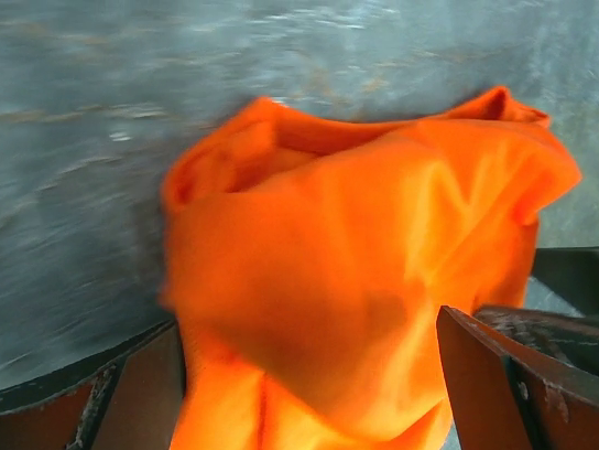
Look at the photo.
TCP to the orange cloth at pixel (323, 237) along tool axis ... 1.0 cm
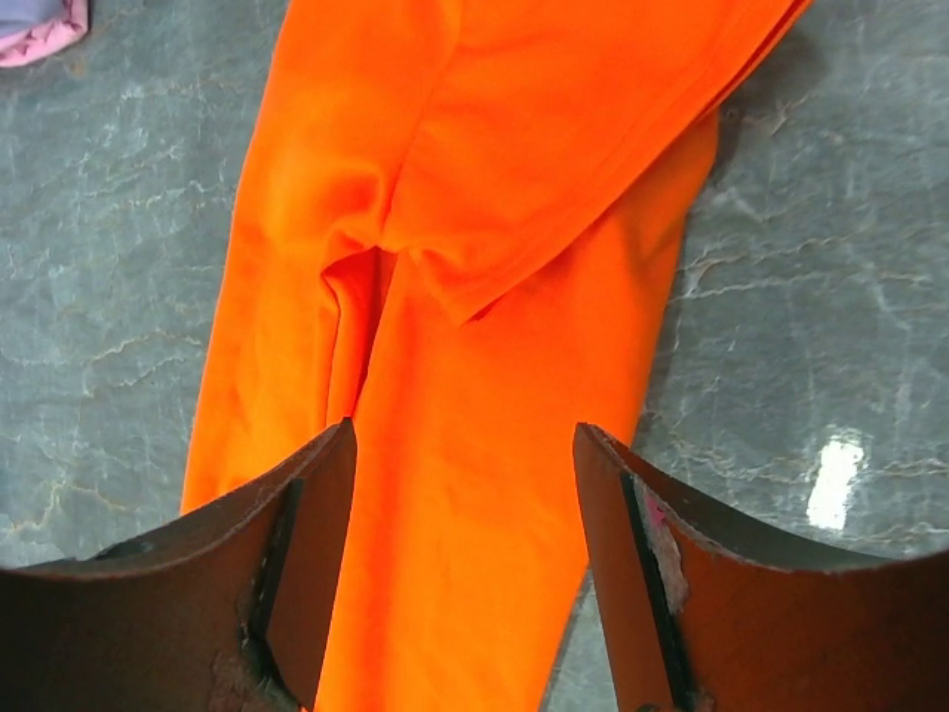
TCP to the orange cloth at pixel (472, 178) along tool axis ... 9.8 cm
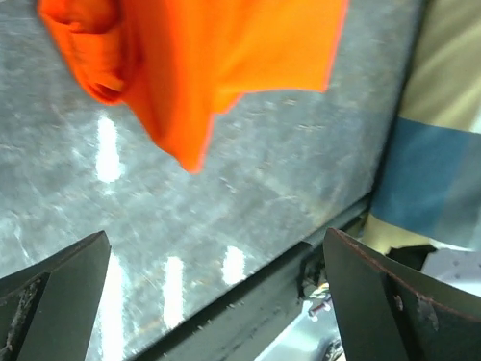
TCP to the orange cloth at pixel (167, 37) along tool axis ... 5.2 cm
